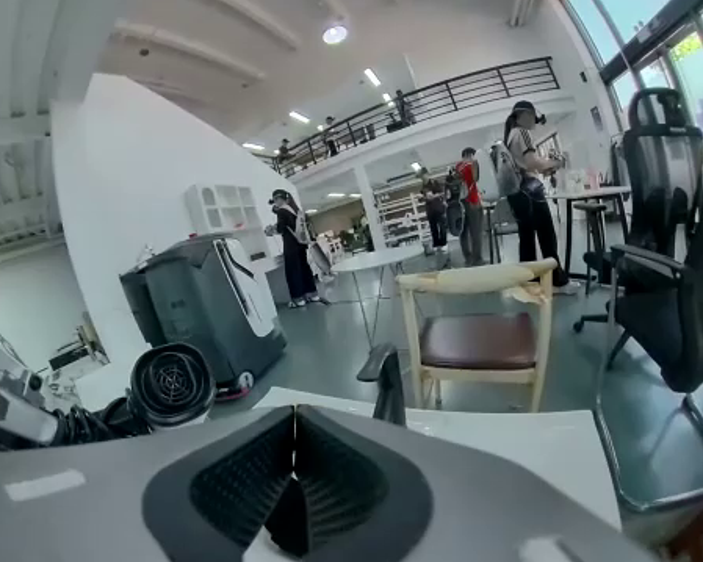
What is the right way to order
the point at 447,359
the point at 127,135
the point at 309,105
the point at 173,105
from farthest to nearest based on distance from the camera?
the point at 309,105, the point at 173,105, the point at 127,135, the point at 447,359

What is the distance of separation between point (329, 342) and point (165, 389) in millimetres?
1866

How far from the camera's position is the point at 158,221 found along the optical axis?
2.051m

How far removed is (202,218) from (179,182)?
57.8 cm

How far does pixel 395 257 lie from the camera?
3.848 feet

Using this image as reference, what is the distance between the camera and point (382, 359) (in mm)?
328

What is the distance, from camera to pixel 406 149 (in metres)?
5.317

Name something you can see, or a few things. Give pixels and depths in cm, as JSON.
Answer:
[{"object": "hair dryer", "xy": [174, 384], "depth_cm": 13.6}]

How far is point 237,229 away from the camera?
295.6cm

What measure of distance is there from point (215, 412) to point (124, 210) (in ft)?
7.093

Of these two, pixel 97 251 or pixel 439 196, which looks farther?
pixel 439 196

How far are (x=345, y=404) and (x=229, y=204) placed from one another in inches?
125.26

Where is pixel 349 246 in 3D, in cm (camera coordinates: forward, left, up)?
(651.0, 3.0, 93.8)

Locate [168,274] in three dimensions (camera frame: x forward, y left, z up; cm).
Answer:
(116.5, 109.2, 5.0)

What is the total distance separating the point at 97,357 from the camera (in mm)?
1108

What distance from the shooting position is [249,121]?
617.6 centimetres

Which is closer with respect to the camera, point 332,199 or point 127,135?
point 127,135

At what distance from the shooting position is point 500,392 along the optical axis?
1.059 m
